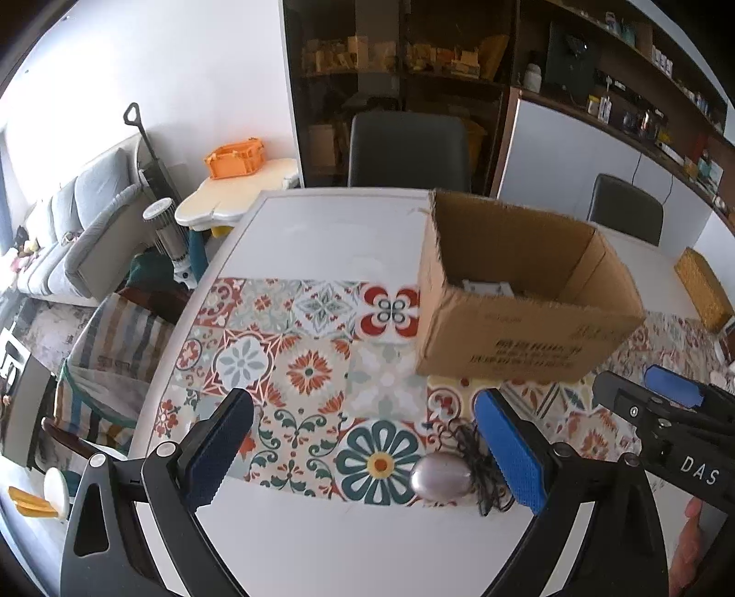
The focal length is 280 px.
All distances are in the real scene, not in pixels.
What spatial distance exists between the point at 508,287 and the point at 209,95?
171.9cm

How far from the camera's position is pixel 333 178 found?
1.178m

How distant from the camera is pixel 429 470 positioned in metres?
0.223

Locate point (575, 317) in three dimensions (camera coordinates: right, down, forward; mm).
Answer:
(177, 4, 189)

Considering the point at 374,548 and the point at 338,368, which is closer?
the point at 374,548

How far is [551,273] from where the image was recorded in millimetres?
329

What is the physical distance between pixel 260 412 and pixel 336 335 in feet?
0.435

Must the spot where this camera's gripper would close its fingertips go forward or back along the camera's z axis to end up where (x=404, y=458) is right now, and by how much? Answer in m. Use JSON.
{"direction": "forward", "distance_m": 0.127}

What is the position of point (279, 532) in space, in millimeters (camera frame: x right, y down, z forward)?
(-84, 218, 207)

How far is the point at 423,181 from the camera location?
814mm

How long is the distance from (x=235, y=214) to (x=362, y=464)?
107.2 cm

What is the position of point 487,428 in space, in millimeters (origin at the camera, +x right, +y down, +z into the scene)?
(48, 45, 96)

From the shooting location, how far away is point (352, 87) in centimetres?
83.4

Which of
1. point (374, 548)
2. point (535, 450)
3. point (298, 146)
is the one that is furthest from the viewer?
point (298, 146)

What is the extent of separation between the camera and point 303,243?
47.0cm

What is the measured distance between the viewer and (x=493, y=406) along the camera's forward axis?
0.307 feet

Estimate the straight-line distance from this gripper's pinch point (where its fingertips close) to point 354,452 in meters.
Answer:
0.171

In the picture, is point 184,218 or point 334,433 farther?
point 184,218

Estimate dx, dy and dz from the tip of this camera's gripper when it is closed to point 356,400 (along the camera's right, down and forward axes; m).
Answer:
(-0.009, 0.062, 0.169)

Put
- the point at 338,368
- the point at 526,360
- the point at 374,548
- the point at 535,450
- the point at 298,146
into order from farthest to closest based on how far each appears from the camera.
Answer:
the point at 298,146
the point at 338,368
the point at 526,360
the point at 374,548
the point at 535,450

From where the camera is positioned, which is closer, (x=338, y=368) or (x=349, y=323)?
(x=338, y=368)

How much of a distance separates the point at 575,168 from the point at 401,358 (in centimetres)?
110.5

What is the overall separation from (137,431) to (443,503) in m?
0.379

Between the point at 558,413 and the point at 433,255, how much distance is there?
0.825 ft

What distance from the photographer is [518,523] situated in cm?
19.8

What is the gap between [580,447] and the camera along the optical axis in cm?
23.9

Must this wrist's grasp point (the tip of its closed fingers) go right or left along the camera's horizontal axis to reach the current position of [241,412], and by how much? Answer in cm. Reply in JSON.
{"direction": "left", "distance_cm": 4.6}
